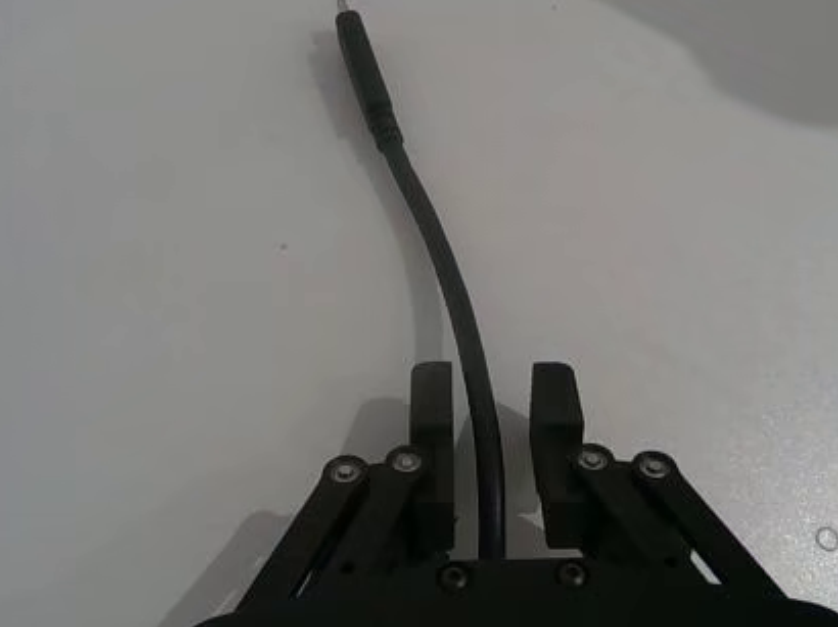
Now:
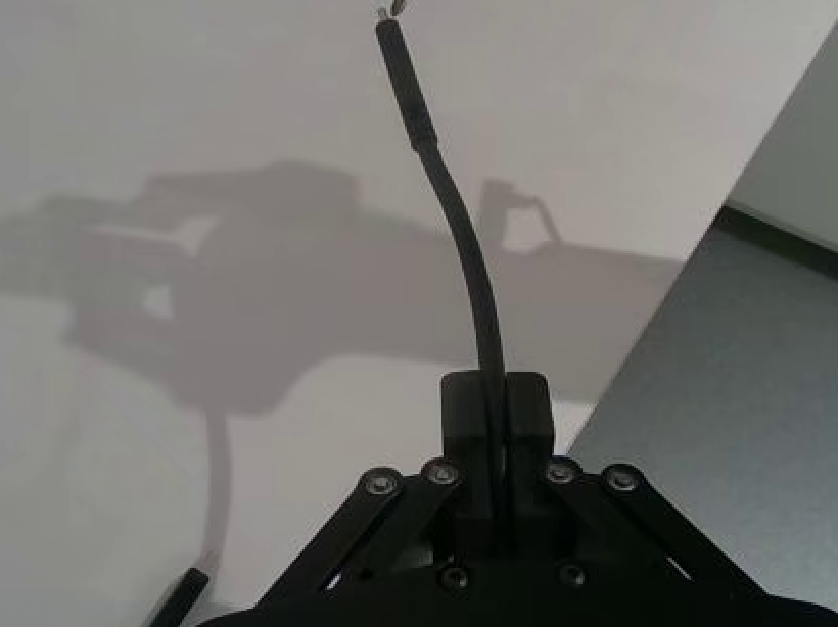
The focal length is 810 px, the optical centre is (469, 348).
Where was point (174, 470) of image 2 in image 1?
hidden
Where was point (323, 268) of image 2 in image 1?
[614, 192]
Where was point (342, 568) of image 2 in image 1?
on the gripper
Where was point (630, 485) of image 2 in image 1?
on the gripper
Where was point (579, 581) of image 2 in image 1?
on the gripper
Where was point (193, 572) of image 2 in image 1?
out of view
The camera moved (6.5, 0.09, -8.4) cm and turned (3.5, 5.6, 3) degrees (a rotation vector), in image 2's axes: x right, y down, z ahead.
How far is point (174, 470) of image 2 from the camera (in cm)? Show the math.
Match in image 1: hidden, so can't triangulate
Depth ≈ 24.1 cm
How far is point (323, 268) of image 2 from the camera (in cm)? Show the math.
Match in image 1: (614, 192)
Lens distortion: small
With the camera's turn undone = (614, 192) rotated by (-3.5, -5.6, -3) degrees = (526, 239)
Parallax in x = 526 - 323 = 203 px
Pixels from centre = 526 - 469 = 57 px
Depth = (focal length * move right - pixels from centre * move ahead) / parallax = (810 * 6.5 - 57 * (-8.4)) / 203 = (5265 - (-478.8)) / 203 = 5743.8 / 203 = 28.3 cm
